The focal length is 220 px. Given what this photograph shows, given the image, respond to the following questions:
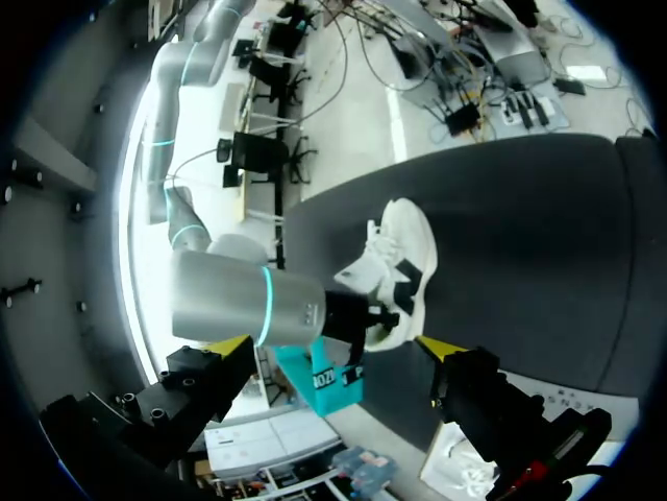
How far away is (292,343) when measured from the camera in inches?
9.52

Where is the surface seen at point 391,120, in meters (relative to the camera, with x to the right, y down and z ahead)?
(0.405, -0.988, 1.340)

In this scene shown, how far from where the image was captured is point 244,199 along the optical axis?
2488mm

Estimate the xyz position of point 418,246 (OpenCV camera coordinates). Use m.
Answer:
(0.144, -0.017, 0.364)

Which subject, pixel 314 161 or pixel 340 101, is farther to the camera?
pixel 314 161

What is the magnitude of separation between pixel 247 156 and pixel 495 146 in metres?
2.29

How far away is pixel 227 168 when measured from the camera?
2615 mm

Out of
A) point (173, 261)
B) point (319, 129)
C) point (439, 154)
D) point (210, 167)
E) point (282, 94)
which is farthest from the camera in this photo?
point (282, 94)

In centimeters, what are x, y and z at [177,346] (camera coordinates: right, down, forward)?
(-242.4, 136.9, 254.1)

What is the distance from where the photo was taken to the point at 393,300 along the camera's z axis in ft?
1.20

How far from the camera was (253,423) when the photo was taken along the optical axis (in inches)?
95.64

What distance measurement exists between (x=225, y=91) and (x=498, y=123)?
389.0cm

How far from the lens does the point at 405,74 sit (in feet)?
2.49

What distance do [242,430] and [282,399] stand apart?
3.109ft

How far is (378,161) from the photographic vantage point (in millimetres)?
1512

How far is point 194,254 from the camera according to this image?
0.19 metres

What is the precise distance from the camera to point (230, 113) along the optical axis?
271.5 cm

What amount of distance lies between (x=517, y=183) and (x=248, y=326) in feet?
1.30

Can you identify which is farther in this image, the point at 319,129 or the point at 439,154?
the point at 319,129

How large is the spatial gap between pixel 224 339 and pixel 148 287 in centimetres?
334.7

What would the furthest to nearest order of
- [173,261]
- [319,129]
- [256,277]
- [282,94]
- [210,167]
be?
[282,94] > [210,167] > [319,129] > [256,277] > [173,261]

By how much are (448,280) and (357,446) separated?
2.92 meters

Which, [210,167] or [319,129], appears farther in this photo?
[210,167]
